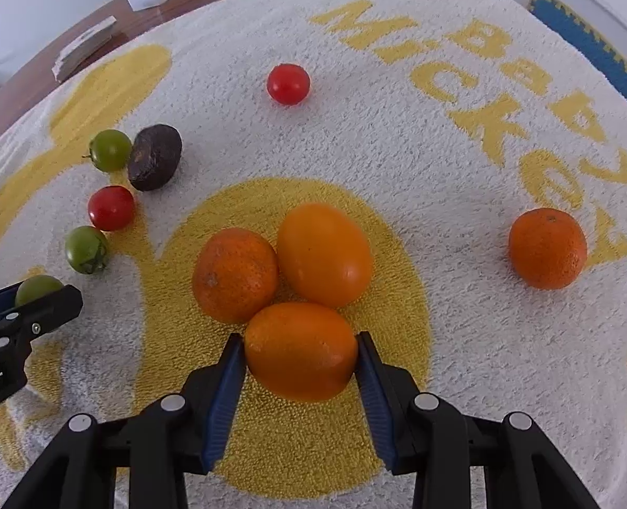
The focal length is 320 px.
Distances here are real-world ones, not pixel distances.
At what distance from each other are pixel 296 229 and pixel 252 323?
38 millimetres

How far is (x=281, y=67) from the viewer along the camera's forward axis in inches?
6.75

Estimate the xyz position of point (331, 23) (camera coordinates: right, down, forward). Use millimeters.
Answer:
(18, -194, 220)

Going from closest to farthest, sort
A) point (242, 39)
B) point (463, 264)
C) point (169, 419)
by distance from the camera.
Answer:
1. point (169, 419)
2. point (463, 264)
3. point (242, 39)

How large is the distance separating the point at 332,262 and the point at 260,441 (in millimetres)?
81

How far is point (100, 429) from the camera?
0.061 meters

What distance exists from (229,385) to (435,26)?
290mm

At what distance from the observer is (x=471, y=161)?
15.5 centimetres

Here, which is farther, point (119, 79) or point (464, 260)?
point (119, 79)

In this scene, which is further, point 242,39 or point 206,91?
point 242,39

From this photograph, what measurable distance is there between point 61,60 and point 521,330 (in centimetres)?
55.1

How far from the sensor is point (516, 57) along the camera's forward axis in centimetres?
18.6

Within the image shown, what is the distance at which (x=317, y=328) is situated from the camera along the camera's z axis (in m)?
0.103

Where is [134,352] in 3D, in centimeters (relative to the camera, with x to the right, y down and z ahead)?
(-8.9, 4.9, 13.8)

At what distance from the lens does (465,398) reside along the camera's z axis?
0.375ft

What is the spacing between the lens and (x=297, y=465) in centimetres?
11.2

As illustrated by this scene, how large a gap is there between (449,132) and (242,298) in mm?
144

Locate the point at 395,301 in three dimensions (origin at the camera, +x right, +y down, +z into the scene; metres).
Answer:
(0.035, 0.020, 0.134)

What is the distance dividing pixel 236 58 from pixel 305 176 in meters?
0.138

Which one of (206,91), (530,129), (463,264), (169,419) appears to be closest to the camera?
(169,419)

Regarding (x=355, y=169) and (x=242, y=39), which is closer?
(x=355, y=169)

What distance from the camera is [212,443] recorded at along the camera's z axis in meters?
0.066

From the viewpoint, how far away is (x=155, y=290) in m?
0.150
